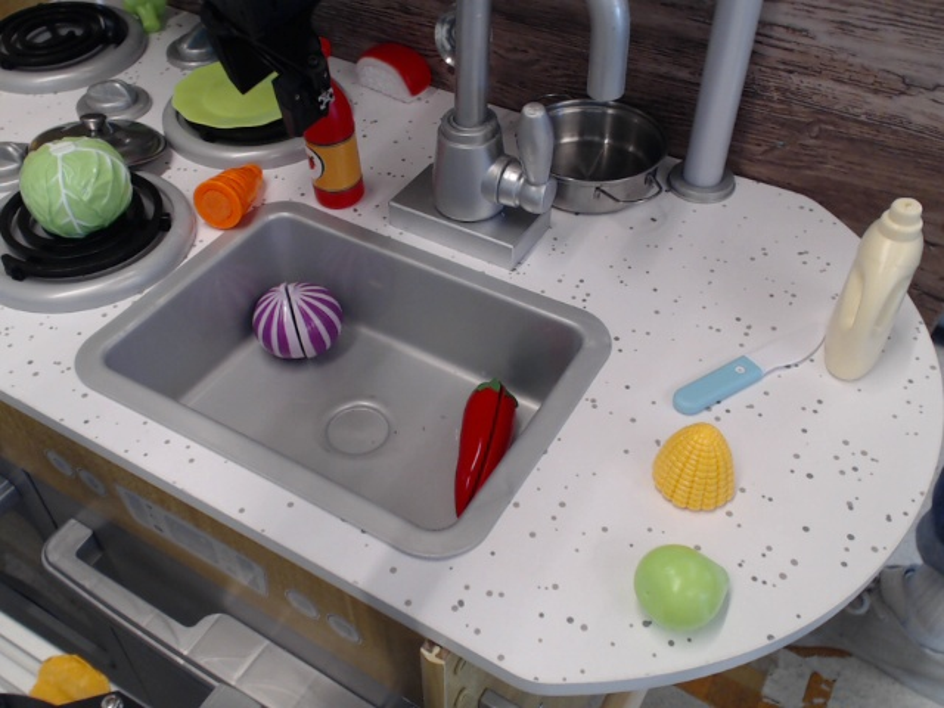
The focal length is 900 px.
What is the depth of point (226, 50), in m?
0.51
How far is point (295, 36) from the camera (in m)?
0.46
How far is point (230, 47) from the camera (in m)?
0.51
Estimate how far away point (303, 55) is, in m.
0.46
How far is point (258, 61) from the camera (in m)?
0.53
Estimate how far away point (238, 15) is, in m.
0.46
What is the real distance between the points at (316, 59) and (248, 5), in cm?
4.1
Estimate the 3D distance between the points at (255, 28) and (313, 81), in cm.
3.8
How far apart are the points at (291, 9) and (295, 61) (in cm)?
3.2
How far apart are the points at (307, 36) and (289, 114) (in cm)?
4.5
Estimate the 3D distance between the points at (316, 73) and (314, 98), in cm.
2.0
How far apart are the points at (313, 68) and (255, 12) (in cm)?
3.9
